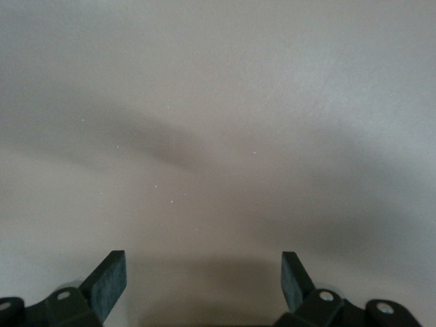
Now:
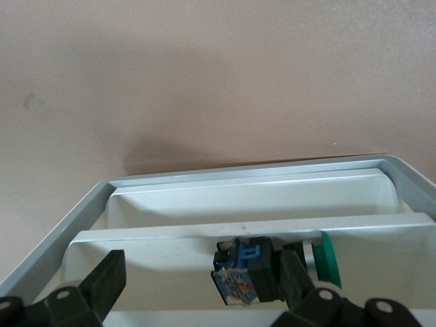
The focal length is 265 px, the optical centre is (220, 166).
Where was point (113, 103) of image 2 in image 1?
[146, 289]
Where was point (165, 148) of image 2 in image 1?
[175, 315]
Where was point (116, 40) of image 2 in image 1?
[160, 260]
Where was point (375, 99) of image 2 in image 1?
hidden
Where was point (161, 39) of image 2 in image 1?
[191, 263]
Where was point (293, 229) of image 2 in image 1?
out of view
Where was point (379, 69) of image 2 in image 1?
hidden
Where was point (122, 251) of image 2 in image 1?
on the gripper
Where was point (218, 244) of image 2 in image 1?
out of view
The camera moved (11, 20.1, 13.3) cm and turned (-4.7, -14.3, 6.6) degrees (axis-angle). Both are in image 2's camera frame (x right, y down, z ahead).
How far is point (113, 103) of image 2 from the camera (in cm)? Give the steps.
Same point in image 1: (146, 289)
Lens distortion: small
Without the rotation = (146, 289) rotated by (4.7, 14.3, -6.6) degrees = (227, 264)
Disparity in y = 264 − 103 = 161 px
Pixels from centre = 264 − 166 = 98 px
Depth = (focal length × move down − pixels from centre × move ahead) / disparity = (265 × 20.1 − 98 × 13.3) / 161 = (5326.5 − 1303.4) / 161 = 4023.1 / 161 = 25.0 cm
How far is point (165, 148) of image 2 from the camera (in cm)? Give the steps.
Same point in image 1: (175, 315)
Lens distortion: small
Without the rotation = (175, 315) rotated by (4.7, 14.3, -6.6) degrees = (257, 287)
Disparity in y = 287 − 148 = 139 px
Pixels from centre = 287 − 166 = 121 px
Depth = (focal length × move down − pixels from centre × move ahead) / disparity = (265 × 20.1 − 121 × 13.3) / 139 = (5326.5 − 1609.3) / 139 = 3717.2 / 139 = 26.7 cm
